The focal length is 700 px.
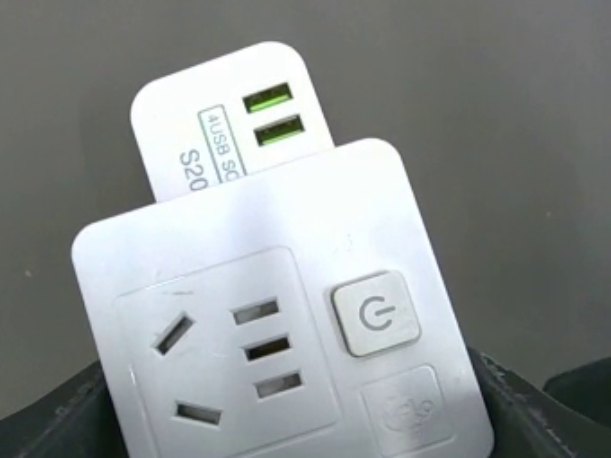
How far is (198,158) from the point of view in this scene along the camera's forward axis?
18.5 centimetres

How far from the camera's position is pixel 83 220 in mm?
208

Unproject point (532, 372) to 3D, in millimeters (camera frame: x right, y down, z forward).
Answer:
(78, 50, 241)

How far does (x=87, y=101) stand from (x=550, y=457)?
176mm

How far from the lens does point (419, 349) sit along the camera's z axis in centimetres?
11.8

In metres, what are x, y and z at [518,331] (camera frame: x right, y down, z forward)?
(0.074, 0.036, 0.244)

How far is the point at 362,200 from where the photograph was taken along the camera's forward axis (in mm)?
122

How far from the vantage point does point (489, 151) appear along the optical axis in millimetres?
262

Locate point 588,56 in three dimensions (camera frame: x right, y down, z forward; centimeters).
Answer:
(11.5, -7.0, 29.2)

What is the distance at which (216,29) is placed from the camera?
0.241 m

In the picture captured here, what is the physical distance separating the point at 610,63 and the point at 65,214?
225mm

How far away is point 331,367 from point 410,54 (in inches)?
6.89

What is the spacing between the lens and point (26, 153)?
208 mm

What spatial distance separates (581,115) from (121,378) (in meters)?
0.229

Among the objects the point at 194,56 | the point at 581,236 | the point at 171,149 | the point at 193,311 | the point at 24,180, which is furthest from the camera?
the point at 581,236

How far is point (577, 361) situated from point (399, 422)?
0.156 meters

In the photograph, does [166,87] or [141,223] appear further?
[166,87]

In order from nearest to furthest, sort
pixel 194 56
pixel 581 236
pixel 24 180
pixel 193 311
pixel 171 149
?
pixel 193 311, pixel 171 149, pixel 24 180, pixel 194 56, pixel 581 236

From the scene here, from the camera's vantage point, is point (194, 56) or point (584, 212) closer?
point (194, 56)

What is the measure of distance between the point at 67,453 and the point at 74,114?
13.9 cm

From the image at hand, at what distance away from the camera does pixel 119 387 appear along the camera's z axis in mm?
114

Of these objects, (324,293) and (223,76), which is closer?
(324,293)

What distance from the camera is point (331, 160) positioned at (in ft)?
0.405
